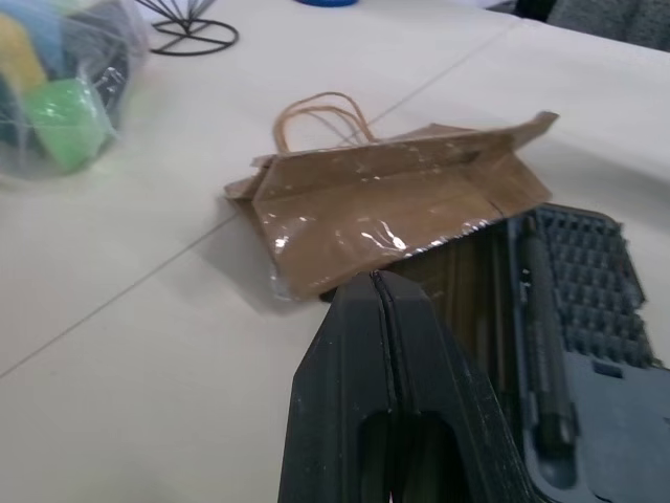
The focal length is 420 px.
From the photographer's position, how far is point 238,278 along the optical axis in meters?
0.26

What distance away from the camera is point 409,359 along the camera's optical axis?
0.210 ft

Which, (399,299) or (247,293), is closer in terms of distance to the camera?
(399,299)

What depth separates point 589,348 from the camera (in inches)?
8.34

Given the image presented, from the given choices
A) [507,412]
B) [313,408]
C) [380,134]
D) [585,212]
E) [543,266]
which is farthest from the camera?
[380,134]

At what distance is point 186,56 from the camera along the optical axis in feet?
1.60

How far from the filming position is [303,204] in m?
0.26

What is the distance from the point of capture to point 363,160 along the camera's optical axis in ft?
0.83

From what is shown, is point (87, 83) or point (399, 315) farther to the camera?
point (87, 83)

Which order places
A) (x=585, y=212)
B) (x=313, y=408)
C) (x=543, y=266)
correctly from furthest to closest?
1. (x=585, y=212)
2. (x=543, y=266)
3. (x=313, y=408)

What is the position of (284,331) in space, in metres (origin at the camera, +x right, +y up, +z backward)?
(-0.028, -0.043, -0.231)

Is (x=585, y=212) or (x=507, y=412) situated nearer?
(x=507, y=412)

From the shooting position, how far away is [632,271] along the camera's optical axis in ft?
0.82

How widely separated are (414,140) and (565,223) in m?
0.12

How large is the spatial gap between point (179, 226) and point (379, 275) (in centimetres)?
23.1

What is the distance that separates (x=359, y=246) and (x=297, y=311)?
0.05 metres

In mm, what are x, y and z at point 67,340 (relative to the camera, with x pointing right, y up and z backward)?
(-145, -46, -222)

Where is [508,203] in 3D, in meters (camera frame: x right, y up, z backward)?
(0.119, 0.035, -0.285)

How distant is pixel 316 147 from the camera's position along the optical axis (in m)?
0.36

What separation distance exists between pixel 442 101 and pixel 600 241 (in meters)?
0.23

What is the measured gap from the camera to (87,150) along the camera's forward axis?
32.2 cm

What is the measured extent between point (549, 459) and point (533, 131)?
0.745 feet

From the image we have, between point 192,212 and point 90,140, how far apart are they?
11.0 centimetres
